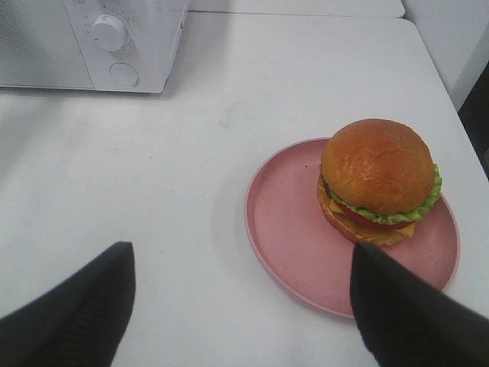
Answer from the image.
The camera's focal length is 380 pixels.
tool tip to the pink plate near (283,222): 11.3 inches
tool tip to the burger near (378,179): 9.6 inches
